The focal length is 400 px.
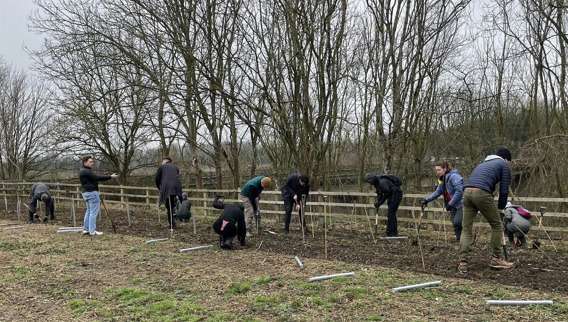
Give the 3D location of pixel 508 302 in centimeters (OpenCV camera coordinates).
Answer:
(209, 132, 371)

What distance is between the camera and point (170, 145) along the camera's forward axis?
1616 cm

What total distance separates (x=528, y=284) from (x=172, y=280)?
4.01 m

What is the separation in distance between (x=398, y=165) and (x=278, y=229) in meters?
4.60

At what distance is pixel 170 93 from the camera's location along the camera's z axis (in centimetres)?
908

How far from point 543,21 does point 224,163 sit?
10640mm

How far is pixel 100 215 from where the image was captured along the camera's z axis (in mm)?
10422

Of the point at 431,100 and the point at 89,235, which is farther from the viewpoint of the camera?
the point at 431,100

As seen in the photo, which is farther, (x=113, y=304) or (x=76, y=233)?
(x=76, y=233)

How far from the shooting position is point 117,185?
1797cm

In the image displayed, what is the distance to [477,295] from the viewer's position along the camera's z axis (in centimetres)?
399

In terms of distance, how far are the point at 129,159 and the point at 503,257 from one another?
50.3 ft

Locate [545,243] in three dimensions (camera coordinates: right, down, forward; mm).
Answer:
(4505, 1421, 6879)

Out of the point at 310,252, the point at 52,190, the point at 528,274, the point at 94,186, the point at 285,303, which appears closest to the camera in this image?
the point at 285,303

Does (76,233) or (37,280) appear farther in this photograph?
(76,233)

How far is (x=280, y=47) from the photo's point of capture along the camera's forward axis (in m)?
10.1

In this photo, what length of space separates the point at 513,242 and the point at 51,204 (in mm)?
10534

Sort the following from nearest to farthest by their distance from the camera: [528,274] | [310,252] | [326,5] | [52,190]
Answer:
[528,274], [310,252], [326,5], [52,190]

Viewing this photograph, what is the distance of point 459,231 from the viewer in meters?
6.59

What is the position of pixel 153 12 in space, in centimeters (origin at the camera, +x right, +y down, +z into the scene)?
(-321, -364, 977)

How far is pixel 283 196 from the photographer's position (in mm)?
8305

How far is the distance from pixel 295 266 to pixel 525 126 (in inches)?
506

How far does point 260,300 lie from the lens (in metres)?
3.94
